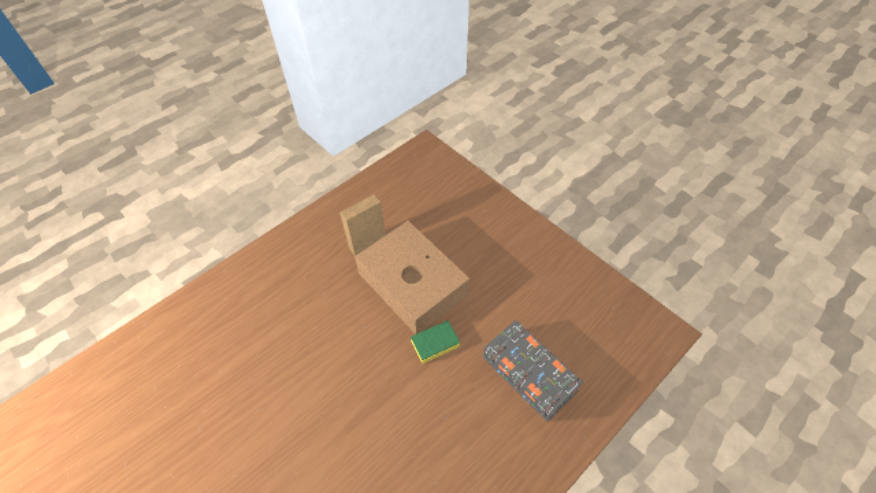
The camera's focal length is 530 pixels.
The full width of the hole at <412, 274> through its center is 46 mm.
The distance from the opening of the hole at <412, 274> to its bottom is 25 mm.
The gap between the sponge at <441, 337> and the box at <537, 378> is 54 mm.
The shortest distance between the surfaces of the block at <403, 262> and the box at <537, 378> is 128 mm.
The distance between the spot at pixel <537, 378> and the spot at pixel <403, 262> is 372 mm.
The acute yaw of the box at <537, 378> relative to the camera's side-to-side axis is 49 deg.
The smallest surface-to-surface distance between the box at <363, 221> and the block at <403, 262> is 36 mm.
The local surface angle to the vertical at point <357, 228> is 0 deg.
